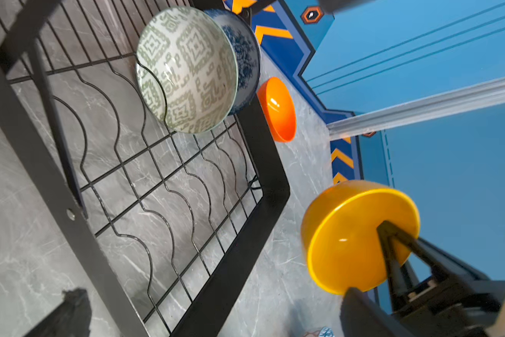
To end up at the yellow bowl at (348, 237), should the dish rack at (266, 152) be nudged left or right?
Answer:
Right
Moving the dish rack at (266, 152) toward the yellow bowl at (348, 237): up or down, as seen in the picture?
Answer:
Down
